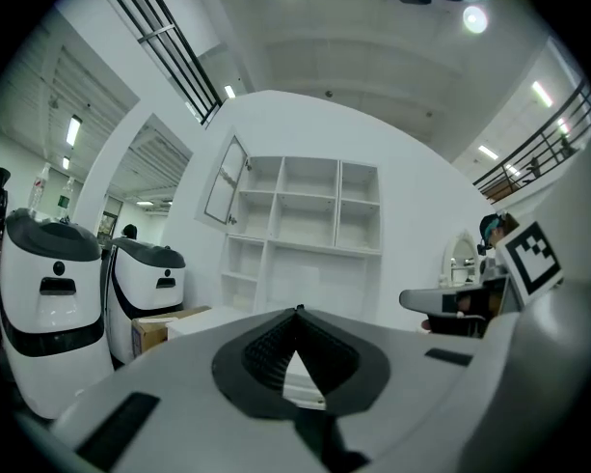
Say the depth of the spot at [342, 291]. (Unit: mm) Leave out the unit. 1008
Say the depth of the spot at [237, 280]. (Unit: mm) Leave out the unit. 1116
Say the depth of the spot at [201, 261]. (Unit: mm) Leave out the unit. 1239
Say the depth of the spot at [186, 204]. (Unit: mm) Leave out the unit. 1424
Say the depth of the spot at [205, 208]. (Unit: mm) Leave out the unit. 706
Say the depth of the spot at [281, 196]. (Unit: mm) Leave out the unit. 1010
